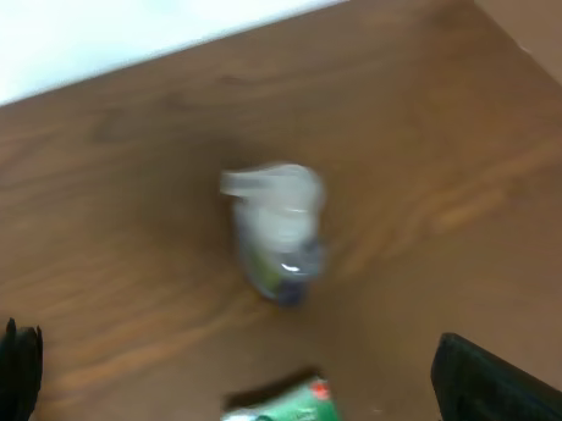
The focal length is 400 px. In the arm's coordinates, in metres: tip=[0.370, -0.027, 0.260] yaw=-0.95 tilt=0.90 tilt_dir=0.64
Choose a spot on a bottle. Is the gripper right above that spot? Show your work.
Bottle: pixel (279, 189)
Spot straight below the gripper: (241, 402)
Error right in the image: about 0.023 m
Error up in the image: about 0.111 m
Image right, in the arm's axes = (cos(yaw), sin(yaw)) = (cos(-0.95), sin(-0.95)) = (0.582, -0.813)
Image up, in the arm's axes = (-sin(yaw), cos(yaw)) = (0.813, 0.582)
Move = error right * image right + error up * image up = 0.023 * (0.582, -0.813) + 0.111 * (0.813, 0.582) = (0.104, 0.046) m
Goal = tip + move = (0.370, -0.027) + (0.104, 0.046) = (0.474, 0.019) m
Distance to move = sqrt(0.104^2 + 0.046^2) = 0.114 m
Lined up (within 0.02 m)? 0.114 >= 0.02, so no
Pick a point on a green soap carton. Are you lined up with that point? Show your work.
Green soap carton: pixel (295, 415)
Spot straight below the gripper: (241, 402)
Error right in the image: about 0.042 m
Error up in the image: about -0.009 m
Image right, in the arm's axes = (cos(yaw), sin(yaw)) = (cos(-0.95), sin(-0.95)) = (0.582, -0.813)
Image up, in the arm's axes = (-sin(yaw), cos(yaw)) = (0.813, 0.582)
Move = error right * image right + error up * image up = 0.042 * (0.582, -0.813) + (-0.009) * (0.813, 0.582) = (0.017, -0.039) m
Goal = tip + move = (0.370, -0.027) + (0.017, -0.039) = (0.387, -0.066) m
Distance to move = sqrt(0.017^2 + (-0.039)^2) = 0.043 m
Lined up (within 0.02 m)? 0.043 >= 0.02, so no
